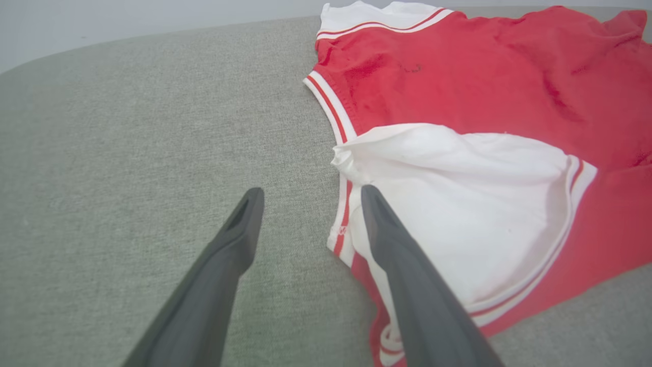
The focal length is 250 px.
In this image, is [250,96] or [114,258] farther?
[250,96]

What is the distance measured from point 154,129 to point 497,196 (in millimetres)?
239

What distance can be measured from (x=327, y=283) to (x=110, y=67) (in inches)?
11.97

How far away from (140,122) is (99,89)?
0.268ft

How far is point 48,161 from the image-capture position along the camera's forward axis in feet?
0.571

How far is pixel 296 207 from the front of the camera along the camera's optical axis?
15.1 centimetres

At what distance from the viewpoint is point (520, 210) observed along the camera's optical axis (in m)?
0.138

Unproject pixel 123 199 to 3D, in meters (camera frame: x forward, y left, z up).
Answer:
(0.154, 0.129, -0.016)

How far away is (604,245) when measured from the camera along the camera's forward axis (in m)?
0.135

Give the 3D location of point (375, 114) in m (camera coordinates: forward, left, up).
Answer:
(0.189, -0.037, 0.045)

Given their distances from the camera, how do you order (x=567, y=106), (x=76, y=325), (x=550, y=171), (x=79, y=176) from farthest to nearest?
(x=567, y=106)
(x=79, y=176)
(x=550, y=171)
(x=76, y=325)

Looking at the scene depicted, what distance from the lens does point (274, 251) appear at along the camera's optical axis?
137 millimetres

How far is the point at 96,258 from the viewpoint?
0.439ft

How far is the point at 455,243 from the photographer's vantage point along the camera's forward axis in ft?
0.419

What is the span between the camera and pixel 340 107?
0.635ft

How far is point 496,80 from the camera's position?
0.217 metres

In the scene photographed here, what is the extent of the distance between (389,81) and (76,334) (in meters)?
0.250

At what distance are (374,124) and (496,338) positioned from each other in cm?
14.4

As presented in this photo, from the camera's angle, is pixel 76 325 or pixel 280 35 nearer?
pixel 76 325

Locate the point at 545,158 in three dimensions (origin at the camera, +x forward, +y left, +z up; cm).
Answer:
(14.9, -13.5, 1.0)

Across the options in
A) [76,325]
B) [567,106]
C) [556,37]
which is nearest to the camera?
[76,325]

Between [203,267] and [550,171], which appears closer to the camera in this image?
[203,267]

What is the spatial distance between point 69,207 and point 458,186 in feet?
0.790
